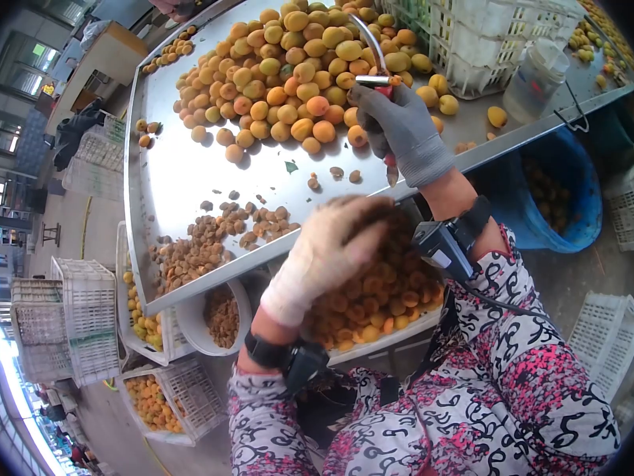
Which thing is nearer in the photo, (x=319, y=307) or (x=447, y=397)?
(x=447, y=397)

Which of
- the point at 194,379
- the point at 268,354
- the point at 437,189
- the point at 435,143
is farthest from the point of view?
the point at 194,379

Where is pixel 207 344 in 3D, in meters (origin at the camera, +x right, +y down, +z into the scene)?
(-0.341, 0.332, 0.646)

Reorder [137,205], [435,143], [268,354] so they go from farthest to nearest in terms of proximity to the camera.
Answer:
1. [137,205]
2. [268,354]
3. [435,143]

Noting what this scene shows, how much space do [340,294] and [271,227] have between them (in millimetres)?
199

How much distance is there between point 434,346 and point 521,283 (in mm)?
195

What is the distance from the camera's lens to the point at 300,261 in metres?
0.236

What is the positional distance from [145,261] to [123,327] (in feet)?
1.733

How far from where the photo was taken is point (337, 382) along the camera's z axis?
367 millimetres

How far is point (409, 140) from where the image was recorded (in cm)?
18.9

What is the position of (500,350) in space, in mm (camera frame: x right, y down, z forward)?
(197, 119, 183)

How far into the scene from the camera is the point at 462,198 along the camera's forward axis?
19.7 centimetres

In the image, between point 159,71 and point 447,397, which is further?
point 159,71

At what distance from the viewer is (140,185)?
0.545 meters

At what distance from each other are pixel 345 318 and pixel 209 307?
1.566 feet

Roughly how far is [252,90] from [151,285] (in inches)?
20.23

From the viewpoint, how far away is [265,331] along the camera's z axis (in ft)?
0.811

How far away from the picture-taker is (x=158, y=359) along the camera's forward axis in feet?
2.100

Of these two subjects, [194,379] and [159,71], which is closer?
[159,71]

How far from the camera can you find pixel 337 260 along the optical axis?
22.9 centimetres

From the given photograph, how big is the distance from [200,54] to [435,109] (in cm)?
79.6

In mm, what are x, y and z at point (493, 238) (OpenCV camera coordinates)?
(179, 0, 198)

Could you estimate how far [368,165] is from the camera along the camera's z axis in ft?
1.322
